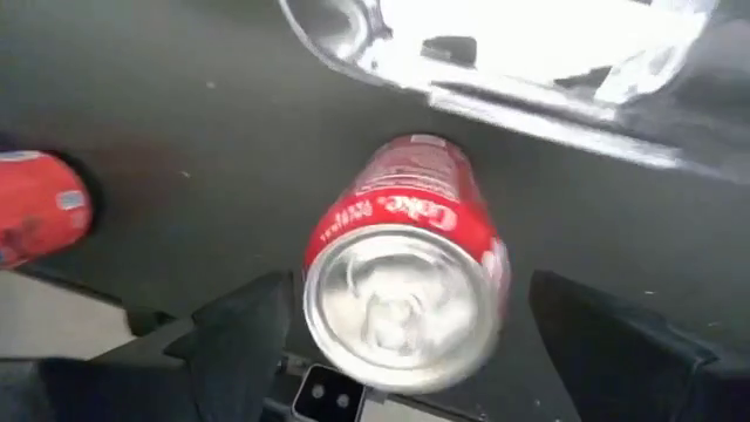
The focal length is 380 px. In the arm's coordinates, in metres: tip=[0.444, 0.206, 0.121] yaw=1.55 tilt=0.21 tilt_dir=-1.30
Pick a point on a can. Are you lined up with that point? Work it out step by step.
Can: pixel (45, 203)
Where the gripper would land: (413, 278)
Offset right in the image ≈ -0.228 m
Offset up in the image ≈ -0.025 m, ignoring height (the point only appears above the landing spot because of the viewpoint)
Image right, in the arm's axes = (cos(yaw), sin(yaw)) = (cos(1.55), sin(1.55)) = (0.021, 1.000)
Image up, in the arm's axes = (-sin(yaw), cos(yaw)) = (-1.000, 0.021)
Move = offset right × image right + offset up × image up = -0.228 × (0.021, 1.000) + (-0.025) × (-1.000, 0.021) = (0.020, -0.229) m
New position = tip + move = (0.444, 0.206) + (0.020, -0.229) = (0.464, -0.023) m
Distance to move = √(0.020² + (-0.229)²) = 0.230 m
Lined up (within 0.02 m)? 0.230 ≥ 0.02, so no
